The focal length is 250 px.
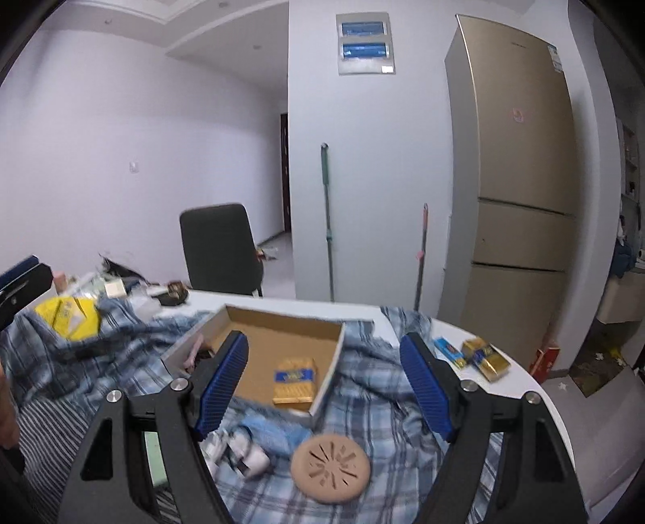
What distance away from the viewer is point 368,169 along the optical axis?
4.210 feet

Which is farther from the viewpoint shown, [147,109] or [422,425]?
[147,109]

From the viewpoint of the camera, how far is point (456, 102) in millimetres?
866

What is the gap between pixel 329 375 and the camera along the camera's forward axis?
29.0 centimetres

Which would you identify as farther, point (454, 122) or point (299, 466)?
point (454, 122)

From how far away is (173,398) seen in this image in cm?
6.3

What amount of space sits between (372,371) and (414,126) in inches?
51.21

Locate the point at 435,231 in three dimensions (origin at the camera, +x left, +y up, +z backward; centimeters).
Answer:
(-65.1, 21.3, -129.6)

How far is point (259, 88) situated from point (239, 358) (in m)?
4.068

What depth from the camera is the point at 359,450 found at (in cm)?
20.8

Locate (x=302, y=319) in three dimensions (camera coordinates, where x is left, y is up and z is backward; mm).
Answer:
(31, -85, -413)

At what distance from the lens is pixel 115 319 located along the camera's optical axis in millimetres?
369

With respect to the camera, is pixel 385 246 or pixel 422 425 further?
pixel 385 246

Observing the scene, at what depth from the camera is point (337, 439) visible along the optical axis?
216 mm

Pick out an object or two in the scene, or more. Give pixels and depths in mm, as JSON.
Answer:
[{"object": "blue plaid shirt", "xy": [371, 407], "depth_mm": 280}, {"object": "dark chair", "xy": [220, 250], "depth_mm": 1162}, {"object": "gold-and-blue pack", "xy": [294, 381], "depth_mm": 304}, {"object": "blue cloth", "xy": [278, 433], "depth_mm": 221}, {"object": "shallow cardboard box", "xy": [282, 323], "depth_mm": 429}, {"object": "tan round disc", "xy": [331, 468], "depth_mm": 186}]

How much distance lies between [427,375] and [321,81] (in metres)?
1.570

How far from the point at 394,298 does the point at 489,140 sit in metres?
1.084

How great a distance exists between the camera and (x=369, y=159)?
126.4cm
